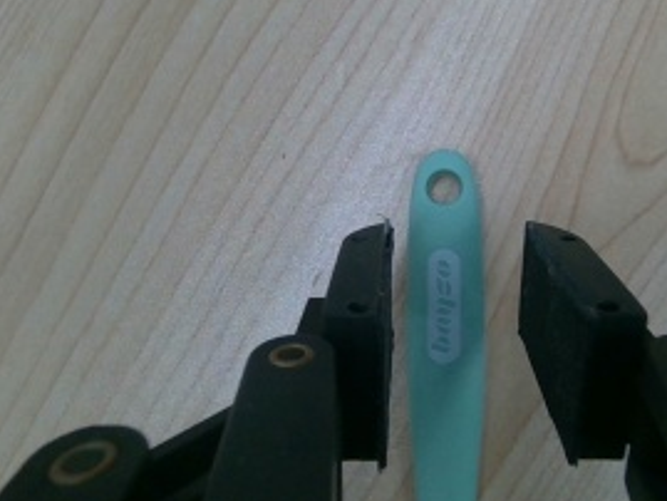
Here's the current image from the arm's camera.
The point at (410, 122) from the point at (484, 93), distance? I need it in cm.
1.9 centimetres
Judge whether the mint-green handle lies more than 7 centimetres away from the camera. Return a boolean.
true
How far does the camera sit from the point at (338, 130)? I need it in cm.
13.0 centimetres
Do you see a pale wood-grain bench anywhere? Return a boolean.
true
